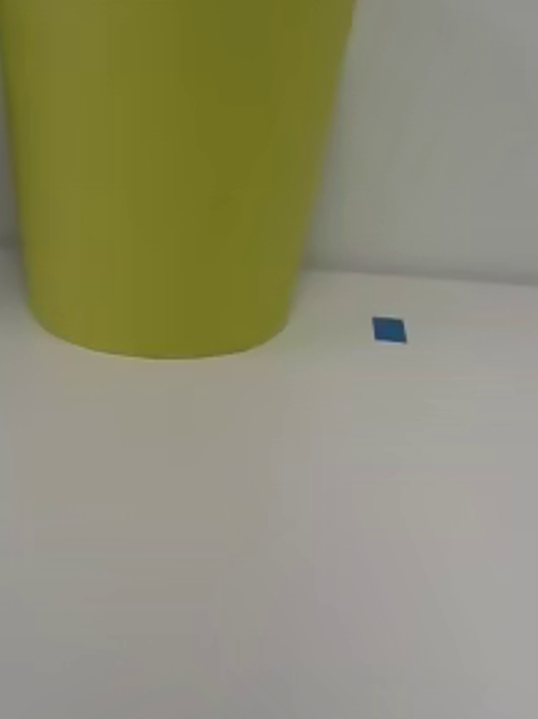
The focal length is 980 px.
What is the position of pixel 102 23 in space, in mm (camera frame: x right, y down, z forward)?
(-77, -153, 466)

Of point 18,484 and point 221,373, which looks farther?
point 221,373

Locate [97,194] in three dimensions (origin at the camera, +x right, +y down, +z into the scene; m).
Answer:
(-0.088, -0.083, 0.507)

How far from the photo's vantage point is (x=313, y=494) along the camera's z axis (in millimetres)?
427

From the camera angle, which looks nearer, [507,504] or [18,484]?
[18,484]

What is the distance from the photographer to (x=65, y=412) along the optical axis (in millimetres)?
475

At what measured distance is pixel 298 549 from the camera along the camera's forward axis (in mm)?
386

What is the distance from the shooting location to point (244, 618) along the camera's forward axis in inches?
13.46

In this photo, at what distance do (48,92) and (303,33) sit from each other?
0.416ft

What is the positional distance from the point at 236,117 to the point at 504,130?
257 millimetres

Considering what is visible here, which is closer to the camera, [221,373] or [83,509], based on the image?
[83,509]

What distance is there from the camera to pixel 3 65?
525mm

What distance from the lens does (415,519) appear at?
1.372ft

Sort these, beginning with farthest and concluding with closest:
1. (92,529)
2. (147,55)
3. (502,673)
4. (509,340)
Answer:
1. (509,340)
2. (147,55)
3. (92,529)
4. (502,673)

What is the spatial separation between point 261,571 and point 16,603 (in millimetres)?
95

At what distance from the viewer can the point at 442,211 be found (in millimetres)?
710

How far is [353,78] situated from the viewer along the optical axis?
66.9 cm

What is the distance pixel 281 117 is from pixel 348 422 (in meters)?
0.156

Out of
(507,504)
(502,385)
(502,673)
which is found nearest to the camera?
(502,673)

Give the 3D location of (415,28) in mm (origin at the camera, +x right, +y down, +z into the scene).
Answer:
(89, -203, 658)

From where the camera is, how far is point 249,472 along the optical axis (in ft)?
1.441

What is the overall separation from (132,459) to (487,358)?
24.7 cm

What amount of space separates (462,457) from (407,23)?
31.3 cm
